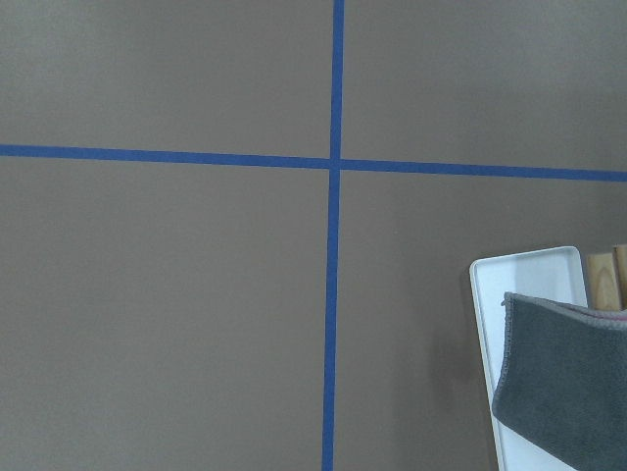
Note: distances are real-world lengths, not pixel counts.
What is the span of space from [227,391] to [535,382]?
0.25 m

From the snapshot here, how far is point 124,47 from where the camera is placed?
41.0cm

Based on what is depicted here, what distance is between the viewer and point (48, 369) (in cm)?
39.0

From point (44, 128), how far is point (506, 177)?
0.42 m

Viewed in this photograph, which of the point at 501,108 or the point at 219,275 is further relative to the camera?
the point at 501,108

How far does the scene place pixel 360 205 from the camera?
1.376 ft

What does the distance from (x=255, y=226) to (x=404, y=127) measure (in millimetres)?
167

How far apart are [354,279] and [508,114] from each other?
0.22 m

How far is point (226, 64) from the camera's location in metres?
0.42

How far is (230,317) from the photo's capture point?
0.41m

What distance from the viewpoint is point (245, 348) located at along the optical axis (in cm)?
40.4

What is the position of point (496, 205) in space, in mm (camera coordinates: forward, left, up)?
(430, -172, 31)

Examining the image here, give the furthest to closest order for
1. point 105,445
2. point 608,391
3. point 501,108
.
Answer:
point 501,108, point 105,445, point 608,391

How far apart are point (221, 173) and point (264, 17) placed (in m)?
0.15

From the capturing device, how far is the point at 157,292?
15.78 inches

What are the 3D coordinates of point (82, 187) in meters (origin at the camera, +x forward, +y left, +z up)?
(0.401, 0.203, 0.044)

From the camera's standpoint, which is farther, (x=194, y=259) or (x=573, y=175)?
(x=573, y=175)

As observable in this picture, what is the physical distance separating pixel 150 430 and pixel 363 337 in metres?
0.20

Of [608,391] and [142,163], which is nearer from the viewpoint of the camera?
[608,391]

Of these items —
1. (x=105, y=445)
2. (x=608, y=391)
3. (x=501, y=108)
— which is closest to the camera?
(x=608, y=391)

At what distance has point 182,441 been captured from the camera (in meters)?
0.40

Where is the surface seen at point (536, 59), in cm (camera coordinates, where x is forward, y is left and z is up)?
(44.0, -21.5, 17.3)

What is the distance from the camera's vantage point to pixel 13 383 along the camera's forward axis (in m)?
0.39
